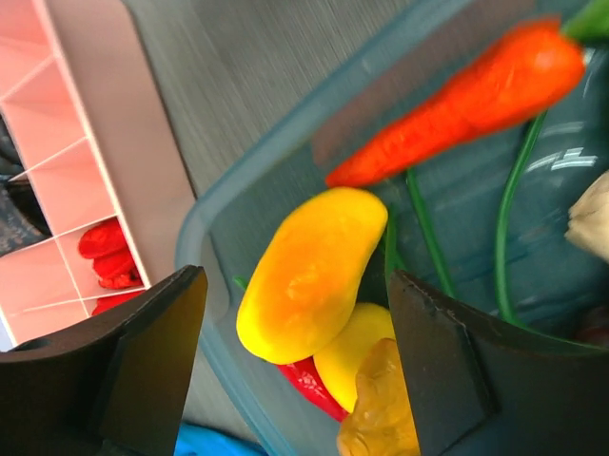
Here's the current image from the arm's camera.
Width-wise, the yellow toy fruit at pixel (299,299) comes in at 5.8 centimeters.
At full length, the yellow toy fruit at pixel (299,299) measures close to 11.2 centimeters.
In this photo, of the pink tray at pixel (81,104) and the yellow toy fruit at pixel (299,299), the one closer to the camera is the yellow toy fruit.
